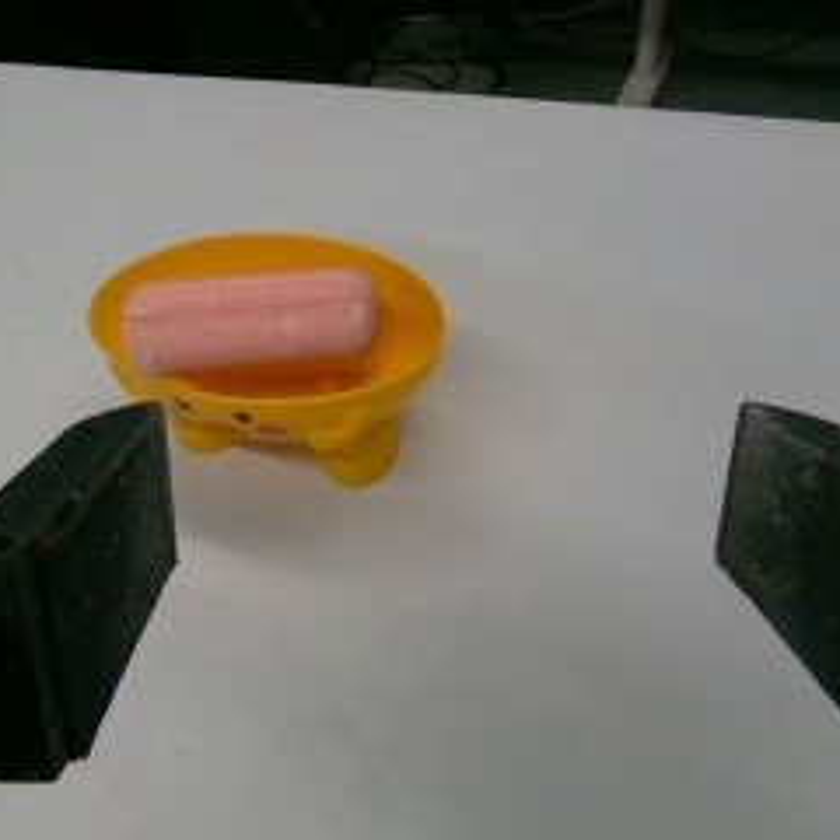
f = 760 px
Not the length, the width: how wide is the soap bar?
[A] 5.1 centimetres
[B] 1.4 centimetres
[C] 2.6 centimetres
[D] 9.7 centimetres

C

I'd like the real length of the soap bar, please.
[A] 7.3 centimetres
[B] 4.8 centimetres

A

